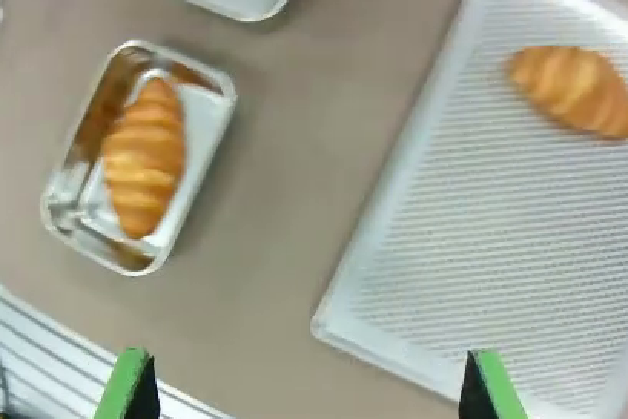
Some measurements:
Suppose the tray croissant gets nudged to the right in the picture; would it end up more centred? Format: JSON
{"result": "no"}
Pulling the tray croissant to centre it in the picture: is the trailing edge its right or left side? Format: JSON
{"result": "right"}
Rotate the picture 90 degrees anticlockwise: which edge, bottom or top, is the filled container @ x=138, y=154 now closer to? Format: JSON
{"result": "bottom"}
